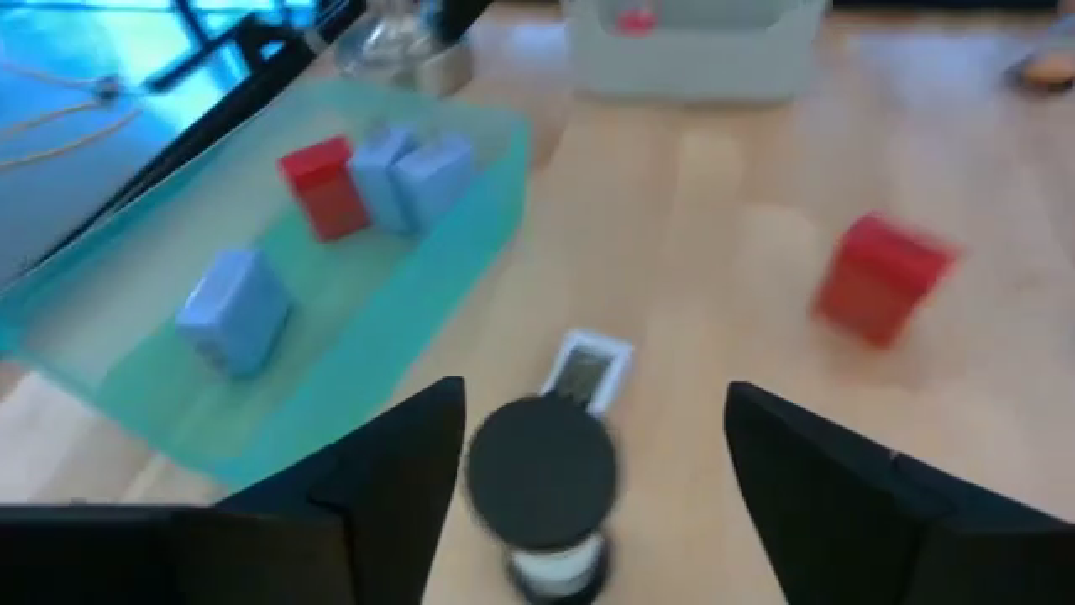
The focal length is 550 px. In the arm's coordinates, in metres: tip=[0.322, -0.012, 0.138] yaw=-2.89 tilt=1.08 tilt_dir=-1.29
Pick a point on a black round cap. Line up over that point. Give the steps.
Black round cap: pixel (543, 452)
Spot straight below the gripper: (591, 504)
Error right in the picture ≈ -0.013 m
Error up in the picture ≈ 0.016 m
Picture right, in the arm's axes = (cos(yaw), sin(yaw)) = (cos(-2.89), sin(-2.89)) = (-0.969, -0.249)
Picture up, in the arm's axes = (-sin(yaw), cos(yaw)) = (0.249, -0.969)
Move = error right × picture right + error up × picture up = -0.013 × (-0.969, -0.249) + 0.016 × (0.249, -0.969) = (0.017, -0.012) m
New position = tip + move = (0.322, -0.012) + (0.017, -0.012) = (0.339, -0.024) m
Distance to move = √(0.017² + (-0.012)²) = 0.021 m
Lined up before the move (within 0.02 m)? 0.021 ≥ 0.02, so no
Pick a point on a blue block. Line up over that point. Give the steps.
Blue block: pixel (232, 313)
Spot straight below the gripper: (591, 504)
Error right in the picture ≈ -0.181 m
Error up in the picture ≈ 0.128 m
Picture right, in the arm's axes = (cos(yaw), sin(yaw)) = (cos(-2.89), sin(-2.89)) = (-0.969, -0.249)
Picture up, in the arm's axes = (-sin(yaw), cos(yaw)) = (0.249, -0.969)
Move = error right × picture right + error up × picture up = -0.181 × (-0.969, -0.249) + 0.128 × (0.249, -0.969) = (0.207, -0.079) m
New position = tip + move = (0.322, -0.012) + (0.207, -0.079) = (0.529, -0.091) m
Distance to move = √(0.207² + (-0.079)²) = 0.222 m
Lined up before the move (within 0.02 m)? 0.222 ≥ 0.02, so no
